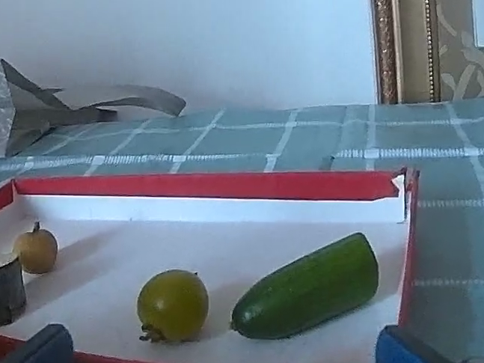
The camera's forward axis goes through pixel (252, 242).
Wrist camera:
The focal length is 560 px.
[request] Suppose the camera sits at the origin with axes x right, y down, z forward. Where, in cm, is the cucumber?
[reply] (4.9, 3.9, 25.9)
